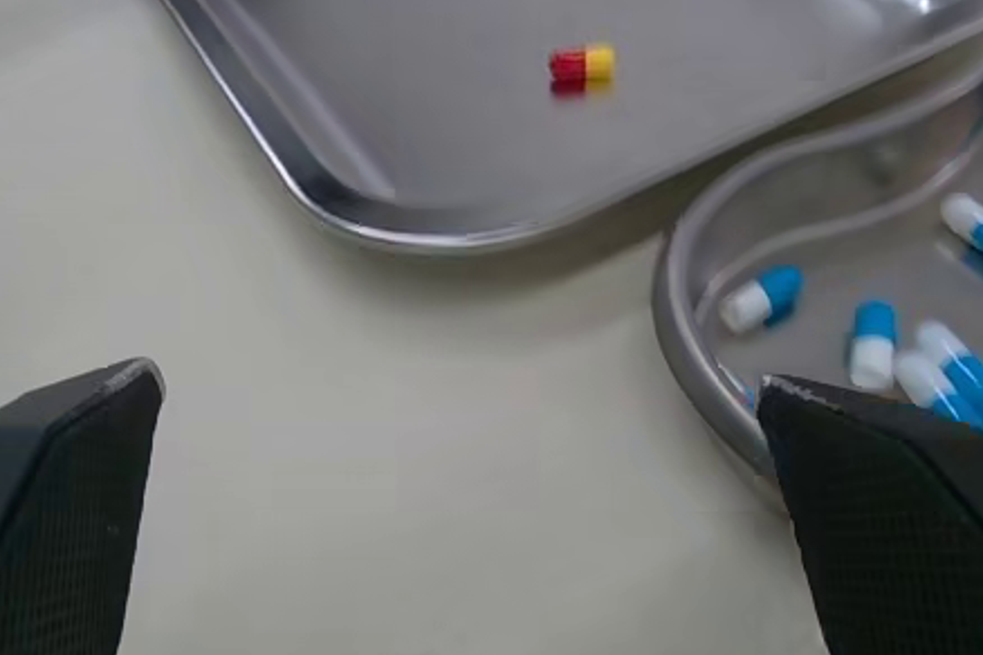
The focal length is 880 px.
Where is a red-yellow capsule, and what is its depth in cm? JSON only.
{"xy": [586, 63], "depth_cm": 25.5}
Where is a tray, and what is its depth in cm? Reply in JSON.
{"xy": [840, 207], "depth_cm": 19.1}
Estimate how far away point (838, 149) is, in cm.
18.1
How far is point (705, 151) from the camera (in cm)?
19.0
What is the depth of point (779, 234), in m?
0.19
